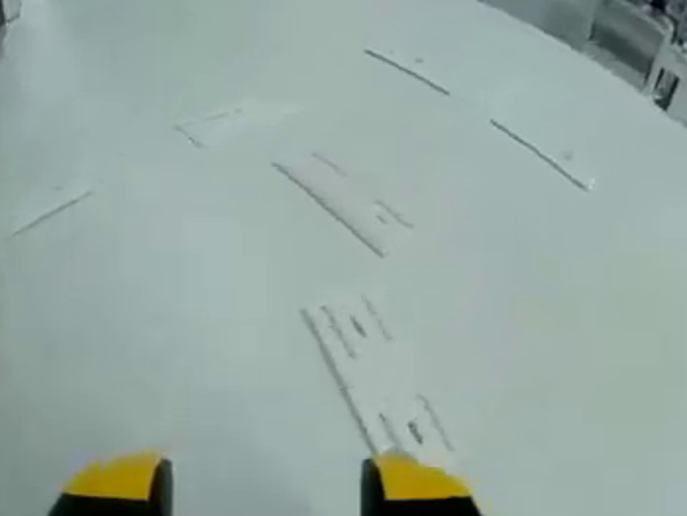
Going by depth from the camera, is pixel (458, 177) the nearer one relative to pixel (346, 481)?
no
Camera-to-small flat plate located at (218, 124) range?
approx. 0.309m
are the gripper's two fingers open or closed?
open
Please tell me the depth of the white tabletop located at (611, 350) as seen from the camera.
approx. 0.232m
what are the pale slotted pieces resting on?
they're lying on the white surface.
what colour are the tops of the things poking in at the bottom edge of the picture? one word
yellow
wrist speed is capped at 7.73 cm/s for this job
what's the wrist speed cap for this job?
the wrist speed is capped at 7.73 cm/s.
